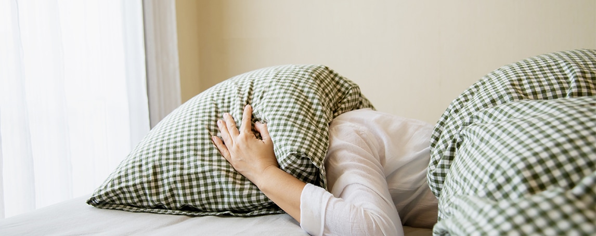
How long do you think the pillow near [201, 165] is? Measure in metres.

0.66 m

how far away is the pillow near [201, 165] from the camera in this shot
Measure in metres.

1.38 m

